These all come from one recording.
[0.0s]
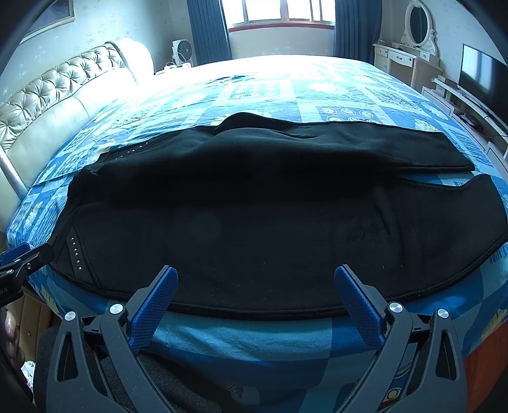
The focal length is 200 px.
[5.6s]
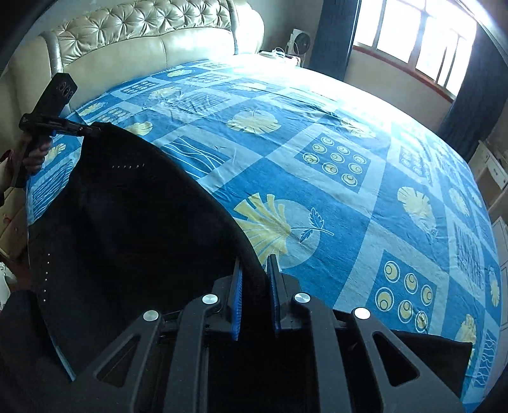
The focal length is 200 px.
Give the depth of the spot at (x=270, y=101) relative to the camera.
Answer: 52.9 centimetres
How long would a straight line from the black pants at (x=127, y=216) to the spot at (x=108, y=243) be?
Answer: 4.6 centimetres
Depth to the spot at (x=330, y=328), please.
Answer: 5.5 centimetres
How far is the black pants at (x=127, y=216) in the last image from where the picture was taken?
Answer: 20.7 centimetres
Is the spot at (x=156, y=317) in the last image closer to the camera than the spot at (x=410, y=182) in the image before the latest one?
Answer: yep
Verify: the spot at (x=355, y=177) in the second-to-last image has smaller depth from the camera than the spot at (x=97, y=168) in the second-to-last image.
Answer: yep
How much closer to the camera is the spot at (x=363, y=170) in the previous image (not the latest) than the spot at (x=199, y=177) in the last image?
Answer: 8.6 centimetres
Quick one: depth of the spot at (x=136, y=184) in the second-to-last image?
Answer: 23.1 centimetres
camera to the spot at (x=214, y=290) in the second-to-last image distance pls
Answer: 14.7 centimetres
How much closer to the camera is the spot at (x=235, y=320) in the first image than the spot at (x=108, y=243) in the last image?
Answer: 6.2 centimetres
